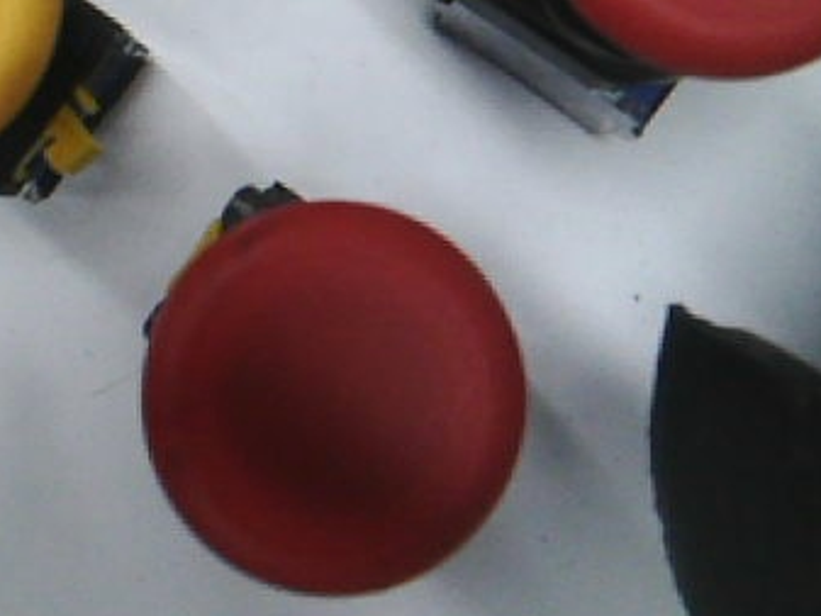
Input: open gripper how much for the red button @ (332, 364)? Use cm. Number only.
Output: 3.8
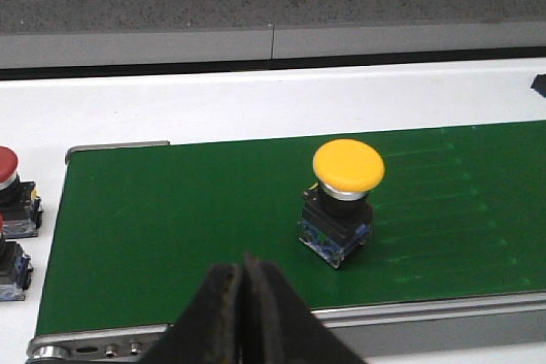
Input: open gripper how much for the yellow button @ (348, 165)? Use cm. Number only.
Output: 3.8
